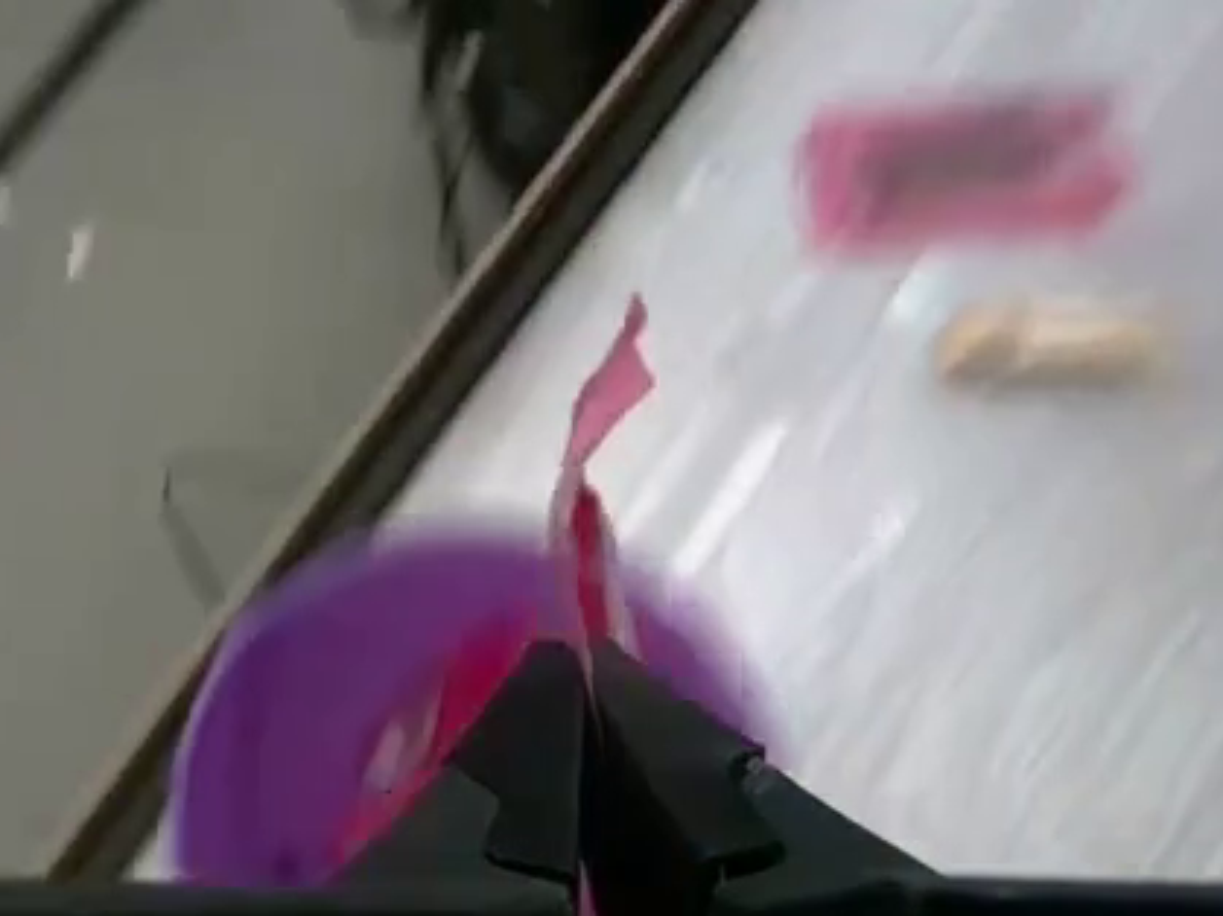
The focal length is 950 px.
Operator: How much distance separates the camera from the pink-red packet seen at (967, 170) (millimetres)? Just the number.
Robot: 352
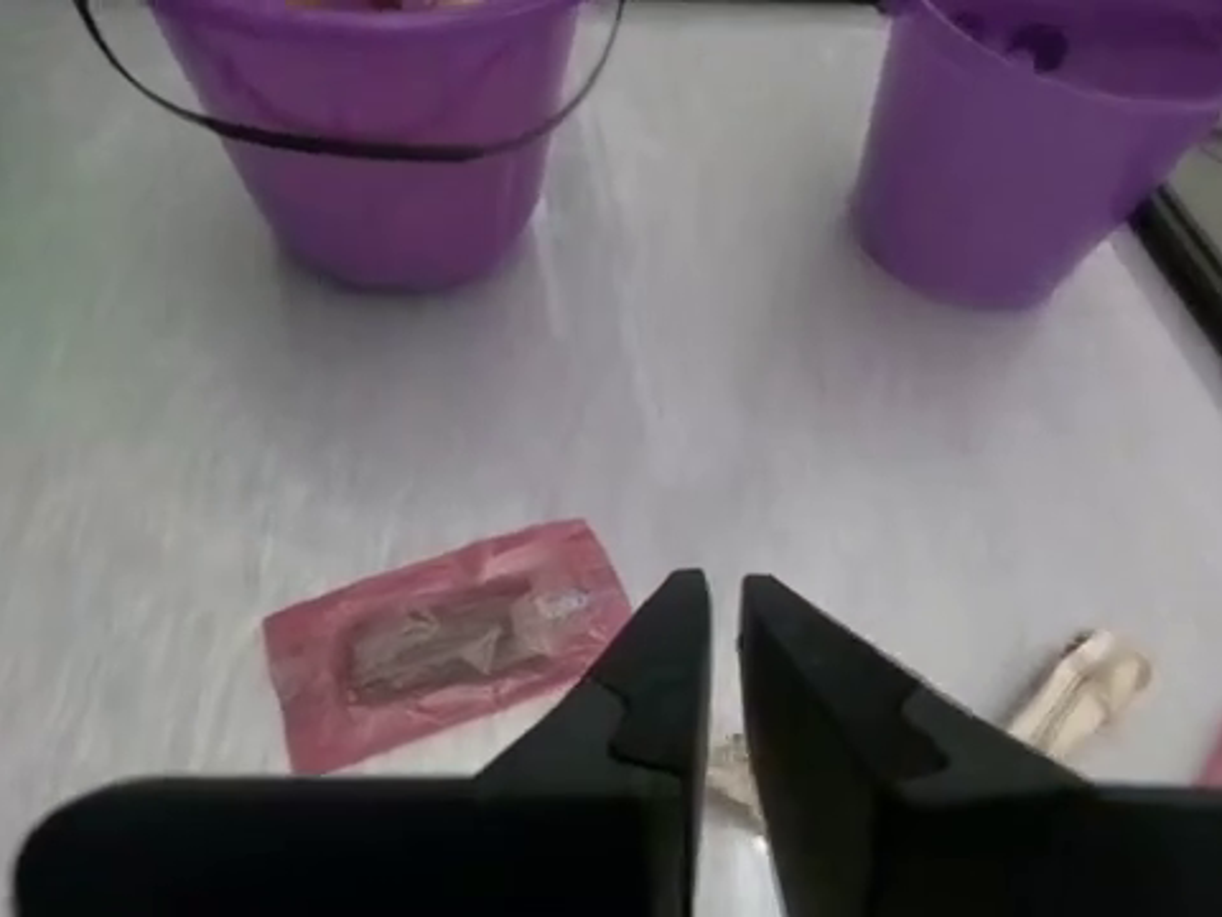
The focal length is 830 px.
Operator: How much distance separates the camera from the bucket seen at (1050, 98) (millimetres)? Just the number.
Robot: 284
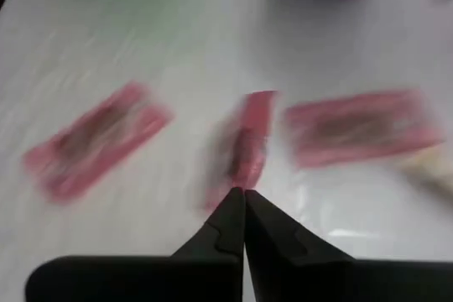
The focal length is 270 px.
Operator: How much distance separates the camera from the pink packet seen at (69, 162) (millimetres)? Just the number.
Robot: 223
